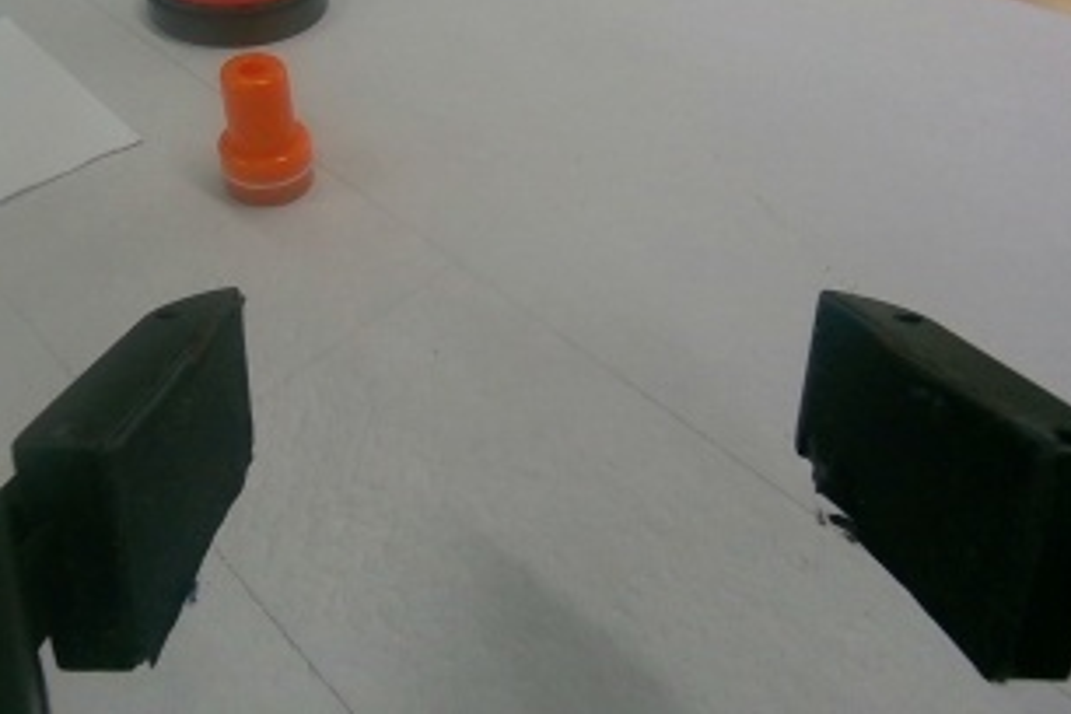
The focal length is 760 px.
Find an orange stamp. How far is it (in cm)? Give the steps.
Location: (264, 131)
Edge pixels: (266, 54), (266, 204)
Size in the image = 204 − 54 = 150 px
Actual size ≈ 4.1 cm
Distance from the camera = focal length × actual size / size in the image = 760 × 4.1 / 150 = 20.8 cm
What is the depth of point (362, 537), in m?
0.152
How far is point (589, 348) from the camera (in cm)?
18.8
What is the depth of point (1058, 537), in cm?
6.5
